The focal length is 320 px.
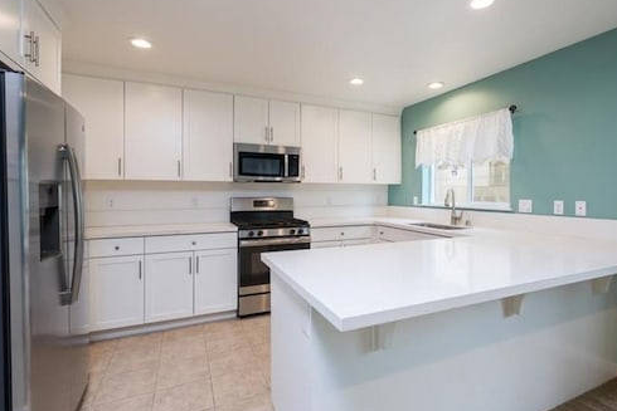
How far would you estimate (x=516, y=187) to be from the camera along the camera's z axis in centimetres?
267

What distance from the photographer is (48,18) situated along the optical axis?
1.89 m

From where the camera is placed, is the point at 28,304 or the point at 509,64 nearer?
the point at 28,304

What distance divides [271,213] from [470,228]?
2167 mm

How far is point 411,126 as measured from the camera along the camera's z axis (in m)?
4.00

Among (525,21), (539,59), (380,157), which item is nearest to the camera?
(525,21)

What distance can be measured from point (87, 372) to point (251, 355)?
3.34 ft

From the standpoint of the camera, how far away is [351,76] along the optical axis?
3005 mm

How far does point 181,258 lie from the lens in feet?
9.81

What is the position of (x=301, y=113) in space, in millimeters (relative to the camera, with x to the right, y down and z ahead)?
(-63, -1080, 3662)

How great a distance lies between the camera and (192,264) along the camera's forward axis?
302cm

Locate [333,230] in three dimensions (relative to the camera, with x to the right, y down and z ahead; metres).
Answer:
(0.30, 0.28, 3.62)

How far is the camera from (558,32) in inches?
78.8

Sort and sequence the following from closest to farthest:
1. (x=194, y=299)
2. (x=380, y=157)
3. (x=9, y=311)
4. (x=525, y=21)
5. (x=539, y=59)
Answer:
(x=9, y=311) → (x=525, y=21) → (x=539, y=59) → (x=194, y=299) → (x=380, y=157)

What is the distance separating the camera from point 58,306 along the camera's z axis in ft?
5.30

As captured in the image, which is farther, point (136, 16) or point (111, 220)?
point (111, 220)

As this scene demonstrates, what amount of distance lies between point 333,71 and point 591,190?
2.27 m

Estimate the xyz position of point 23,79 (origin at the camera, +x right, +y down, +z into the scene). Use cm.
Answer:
(-107, -48, 127)

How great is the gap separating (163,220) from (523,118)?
11.8ft

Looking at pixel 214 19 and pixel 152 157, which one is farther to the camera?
pixel 152 157

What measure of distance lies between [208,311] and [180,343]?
0.38m

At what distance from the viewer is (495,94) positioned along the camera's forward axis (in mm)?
2802

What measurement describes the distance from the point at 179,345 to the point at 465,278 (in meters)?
2.38
